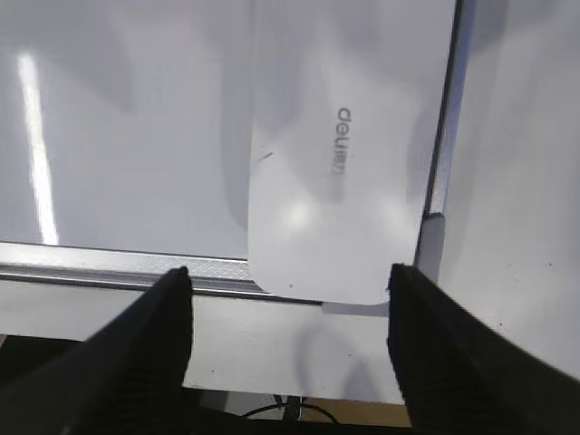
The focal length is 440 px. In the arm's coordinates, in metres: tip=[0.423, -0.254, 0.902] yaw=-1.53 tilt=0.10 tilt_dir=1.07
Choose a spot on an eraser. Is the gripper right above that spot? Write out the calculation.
Eraser: at (335, 171)
Going straight down, the gripper lands at: (295, 223)
Error right in the image ≈ 0.014 m
Error up in the image ≈ 0.020 m
Image right, in the arm's axes = (cos(yaw), sin(yaw)) = (cos(-1.53), sin(-1.53)) = (0.041, -0.999)
Image up, in the arm's axes = (-sin(yaw), cos(yaw)) = (0.999, 0.041)
Move = error right × image right + error up × image up = 0.014 × (0.041, -0.999) + 0.020 × (0.999, 0.041) = (0.021, -0.013) m
Goal = tip + move = (0.423, -0.254) + (0.021, -0.013) = (0.444, -0.267) m
Distance to move = √(0.021² + (-0.013)²) = 0.025 m
Lined up (within 0.02 m)? 0.025 ≥ 0.02, so no
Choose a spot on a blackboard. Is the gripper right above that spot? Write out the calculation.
Blackboard: at (126, 135)
Going straight down, the gripper lands at: (295, 223)
Error right in the image ≈ -0.075 m
Error up in the image ≈ 0.023 m
Image right, in the arm's axes = (cos(yaw), sin(yaw)) = (cos(-1.53), sin(-1.53)) = (0.041, -0.999)
Image up, in the arm's axes = (-sin(yaw), cos(yaw)) = (0.999, 0.041)
Move = error right × image right + error up × image up = -0.075 × (0.041, -0.999) + 0.023 × (0.999, 0.041) = (0.020, 0.076) m
Goal = tip + move = (0.423, -0.254) + (0.020, 0.076) = (0.443, -0.178) m
Distance to move = √(0.020² + 0.076²) = 0.079 m
Lined up (within 0.02 m)? 0.079 ≥ 0.02, so no
